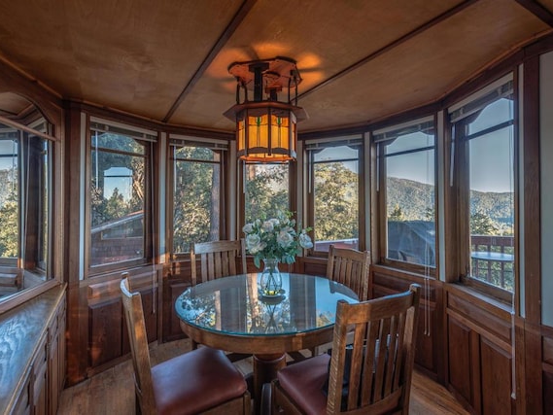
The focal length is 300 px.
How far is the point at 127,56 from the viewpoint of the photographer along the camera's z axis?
180cm

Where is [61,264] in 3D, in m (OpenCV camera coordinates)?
(-1.75, 0.47, 2.43)

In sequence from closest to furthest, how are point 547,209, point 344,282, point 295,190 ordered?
point 547,209
point 344,282
point 295,190

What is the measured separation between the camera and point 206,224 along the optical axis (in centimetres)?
358

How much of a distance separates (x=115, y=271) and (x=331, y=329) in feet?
7.23

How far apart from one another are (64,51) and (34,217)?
116cm

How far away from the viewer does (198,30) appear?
1533mm

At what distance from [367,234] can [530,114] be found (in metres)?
1.84

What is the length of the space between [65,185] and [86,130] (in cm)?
52

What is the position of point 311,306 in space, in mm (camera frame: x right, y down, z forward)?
(226, 641, 1936)

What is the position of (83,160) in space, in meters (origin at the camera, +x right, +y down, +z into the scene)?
(-1.68, -0.40, 2.58)

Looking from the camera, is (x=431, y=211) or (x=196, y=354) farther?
(x=431, y=211)

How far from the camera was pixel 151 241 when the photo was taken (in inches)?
126

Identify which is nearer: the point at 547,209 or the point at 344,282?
the point at 547,209

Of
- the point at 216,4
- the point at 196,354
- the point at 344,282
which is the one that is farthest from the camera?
the point at 344,282

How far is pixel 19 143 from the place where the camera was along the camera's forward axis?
193 cm

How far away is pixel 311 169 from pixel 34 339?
2951mm

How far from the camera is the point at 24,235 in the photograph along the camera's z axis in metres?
1.99

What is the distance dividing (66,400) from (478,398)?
9.81 feet

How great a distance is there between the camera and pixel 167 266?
3.24 m

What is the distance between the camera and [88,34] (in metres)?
1.55

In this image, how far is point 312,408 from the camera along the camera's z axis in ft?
4.85

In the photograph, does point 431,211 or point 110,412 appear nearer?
point 110,412
